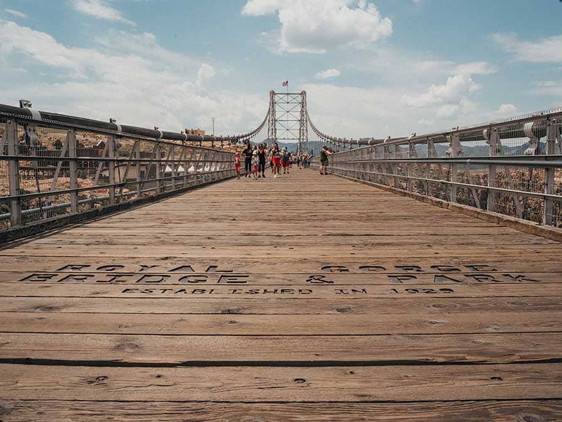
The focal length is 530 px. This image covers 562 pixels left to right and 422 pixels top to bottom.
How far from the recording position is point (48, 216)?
5729 mm

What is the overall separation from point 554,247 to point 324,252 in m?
1.93

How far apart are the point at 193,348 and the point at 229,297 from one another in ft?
2.59

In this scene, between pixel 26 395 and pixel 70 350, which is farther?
pixel 70 350

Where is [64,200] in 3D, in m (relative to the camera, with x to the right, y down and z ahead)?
(-2.57, -0.13, 6.32)

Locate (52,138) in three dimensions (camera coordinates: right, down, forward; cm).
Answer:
(-248, -78, 579)

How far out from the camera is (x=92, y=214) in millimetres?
6838

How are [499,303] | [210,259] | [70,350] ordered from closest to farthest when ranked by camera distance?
[70,350] < [499,303] < [210,259]

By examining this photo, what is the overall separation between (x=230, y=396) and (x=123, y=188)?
7.29 meters

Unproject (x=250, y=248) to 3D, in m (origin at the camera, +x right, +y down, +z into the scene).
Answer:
(-0.26, 0.32, 4.47)

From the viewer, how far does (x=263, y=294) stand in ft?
9.69

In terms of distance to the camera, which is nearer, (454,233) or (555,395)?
(555,395)

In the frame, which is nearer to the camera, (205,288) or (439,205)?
(205,288)

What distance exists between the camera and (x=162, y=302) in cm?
280

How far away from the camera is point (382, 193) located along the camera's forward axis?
1161 centimetres

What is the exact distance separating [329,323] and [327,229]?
3.38 m

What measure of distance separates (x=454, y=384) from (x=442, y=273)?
176 centimetres

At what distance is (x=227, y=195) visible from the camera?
1148 cm

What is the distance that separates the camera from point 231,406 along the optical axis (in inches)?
64.3

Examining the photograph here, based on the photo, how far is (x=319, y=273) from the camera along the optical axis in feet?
11.5

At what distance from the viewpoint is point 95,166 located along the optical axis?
7183mm

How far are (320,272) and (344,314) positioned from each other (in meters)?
0.97

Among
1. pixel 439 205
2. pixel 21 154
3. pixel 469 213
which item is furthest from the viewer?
pixel 439 205
